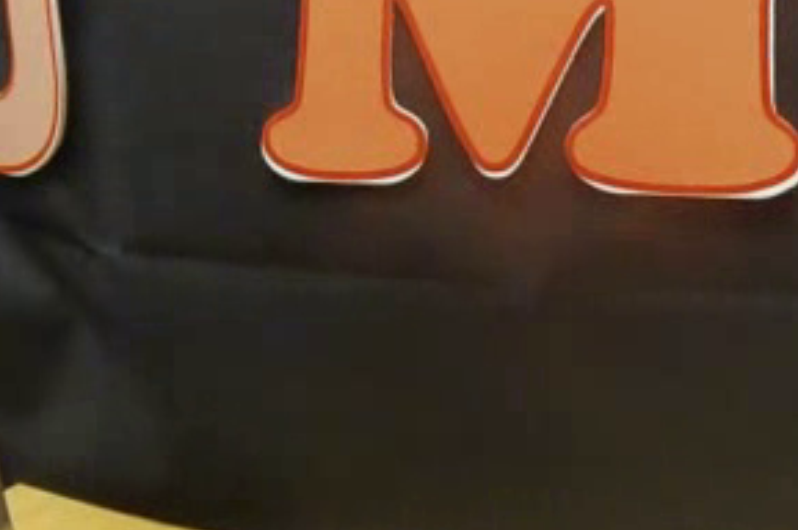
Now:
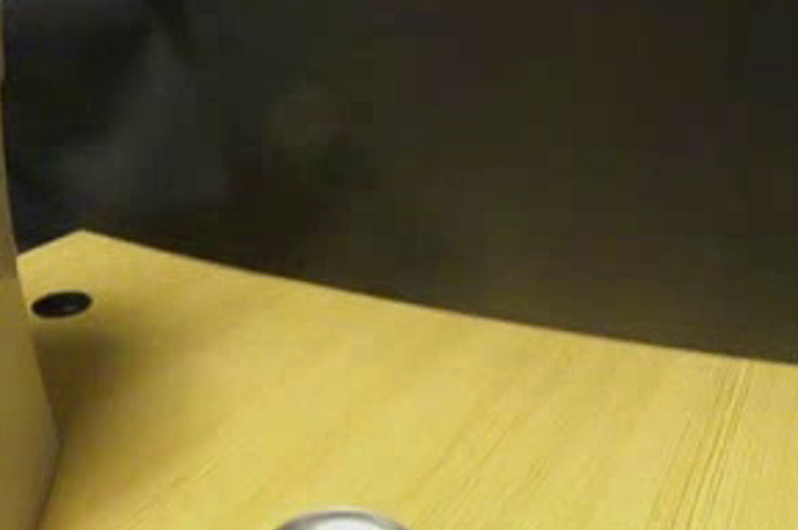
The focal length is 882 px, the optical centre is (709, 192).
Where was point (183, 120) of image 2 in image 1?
[114, 405]
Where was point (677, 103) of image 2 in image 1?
[558, 408]
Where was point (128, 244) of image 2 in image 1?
[73, 501]
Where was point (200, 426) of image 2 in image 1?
out of view
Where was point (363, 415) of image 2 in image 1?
out of view
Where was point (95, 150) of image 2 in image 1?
[26, 420]
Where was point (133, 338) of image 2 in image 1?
out of view
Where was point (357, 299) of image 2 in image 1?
out of view
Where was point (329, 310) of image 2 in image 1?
out of view
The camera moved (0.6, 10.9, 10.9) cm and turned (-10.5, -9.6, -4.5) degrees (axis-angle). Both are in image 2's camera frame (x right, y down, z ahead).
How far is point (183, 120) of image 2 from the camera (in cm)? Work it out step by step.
Match in image 1: (114, 405)
Lens distortion: too large to triangulate
Estimated depth ≈ 56.1 cm
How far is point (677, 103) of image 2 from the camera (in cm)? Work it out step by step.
Match in image 1: (558, 408)
Lens distortion: too large to triangulate
Estimated depth ≈ 49.3 cm
